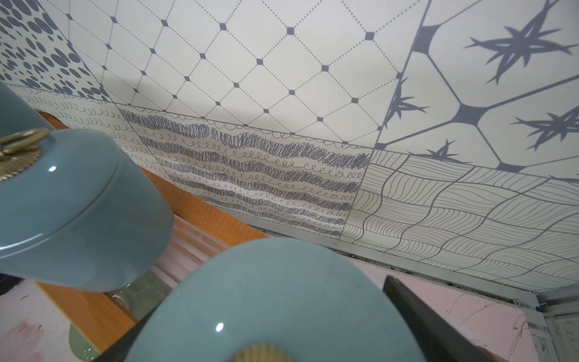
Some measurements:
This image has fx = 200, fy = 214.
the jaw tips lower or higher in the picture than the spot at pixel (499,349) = higher
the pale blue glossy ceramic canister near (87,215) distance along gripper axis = 1.6 centimetres
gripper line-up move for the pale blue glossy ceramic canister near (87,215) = 9.6 centimetres left / 2.9 centimetres up
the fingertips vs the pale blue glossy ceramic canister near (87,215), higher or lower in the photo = lower
